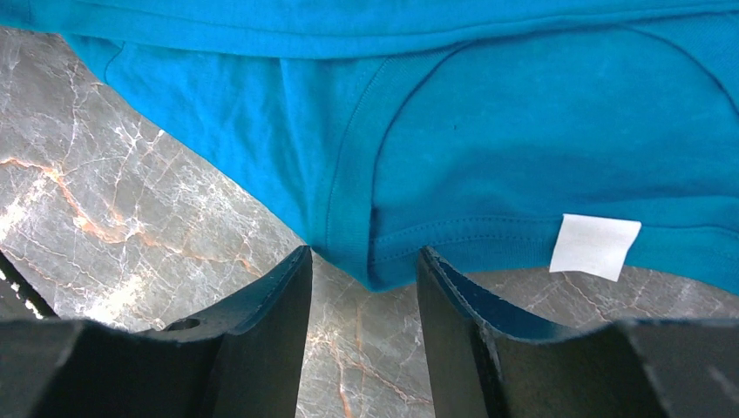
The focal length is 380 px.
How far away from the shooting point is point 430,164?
0.145 metres

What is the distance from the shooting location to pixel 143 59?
154mm

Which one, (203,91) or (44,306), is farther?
(44,306)

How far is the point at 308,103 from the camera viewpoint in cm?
14.7

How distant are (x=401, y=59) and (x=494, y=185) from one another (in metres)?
0.060

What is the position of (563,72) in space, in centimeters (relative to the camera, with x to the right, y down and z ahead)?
(7.4, -5.2, 14.1)

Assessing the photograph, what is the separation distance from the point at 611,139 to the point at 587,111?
14mm

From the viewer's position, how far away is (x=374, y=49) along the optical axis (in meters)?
0.141

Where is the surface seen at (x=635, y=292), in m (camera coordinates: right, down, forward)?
(0.106, 0.032, 0.148)

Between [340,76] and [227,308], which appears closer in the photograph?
[227,308]

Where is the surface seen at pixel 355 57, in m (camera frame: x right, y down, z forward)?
(-0.004, -0.058, 0.143)

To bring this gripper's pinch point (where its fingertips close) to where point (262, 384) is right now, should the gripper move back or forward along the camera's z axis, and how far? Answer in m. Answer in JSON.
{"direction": "back", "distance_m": 0.072}

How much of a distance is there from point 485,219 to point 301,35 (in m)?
0.101

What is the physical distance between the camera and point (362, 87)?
0.475 ft

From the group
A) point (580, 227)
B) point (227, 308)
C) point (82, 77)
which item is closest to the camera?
point (227, 308)

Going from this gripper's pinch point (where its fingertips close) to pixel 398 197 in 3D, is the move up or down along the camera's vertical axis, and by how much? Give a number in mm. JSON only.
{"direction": "up", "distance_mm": 22}

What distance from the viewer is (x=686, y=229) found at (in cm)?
13.6

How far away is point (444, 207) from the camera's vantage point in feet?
0.487

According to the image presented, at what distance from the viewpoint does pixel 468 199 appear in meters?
0.147

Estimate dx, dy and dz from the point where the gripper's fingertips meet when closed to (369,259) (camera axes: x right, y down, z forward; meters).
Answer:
(0.002, 0.003, 0.001)

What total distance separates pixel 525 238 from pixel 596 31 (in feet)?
0.265

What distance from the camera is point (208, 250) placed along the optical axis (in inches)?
6.58

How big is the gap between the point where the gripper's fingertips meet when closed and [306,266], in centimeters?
2.7

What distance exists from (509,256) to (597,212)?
0.035m

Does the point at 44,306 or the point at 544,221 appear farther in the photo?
the point at 44,306

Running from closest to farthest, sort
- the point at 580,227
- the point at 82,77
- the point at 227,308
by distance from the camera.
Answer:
the point at 227,308 < the point at 580,227 < the point at 82,77

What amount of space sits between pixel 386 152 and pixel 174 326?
0.321ft
